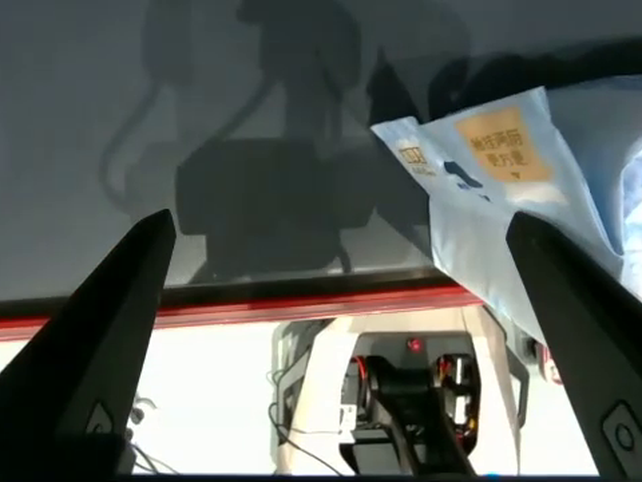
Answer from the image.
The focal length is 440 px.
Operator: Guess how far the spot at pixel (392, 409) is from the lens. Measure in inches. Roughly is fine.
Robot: approx. 38 inches
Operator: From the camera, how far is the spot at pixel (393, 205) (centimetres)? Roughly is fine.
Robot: approx. 20 centimetres
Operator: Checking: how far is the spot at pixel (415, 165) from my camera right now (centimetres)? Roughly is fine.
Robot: approx. 18 centimetres
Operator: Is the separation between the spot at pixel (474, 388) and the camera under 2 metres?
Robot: yes
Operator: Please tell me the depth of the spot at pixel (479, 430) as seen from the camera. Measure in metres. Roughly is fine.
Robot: approx. 1.05 metres
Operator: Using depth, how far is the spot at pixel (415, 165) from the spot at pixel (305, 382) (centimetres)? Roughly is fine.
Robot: approx. 86 centimetres
